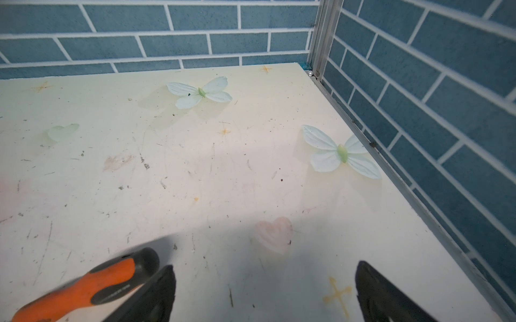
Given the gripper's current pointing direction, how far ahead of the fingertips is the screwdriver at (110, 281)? Still 1.6 cm.
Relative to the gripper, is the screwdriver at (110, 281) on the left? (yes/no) Yes.
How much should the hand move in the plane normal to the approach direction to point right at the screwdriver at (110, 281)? It's 10.2 cm to the left and 3.3 cm down.
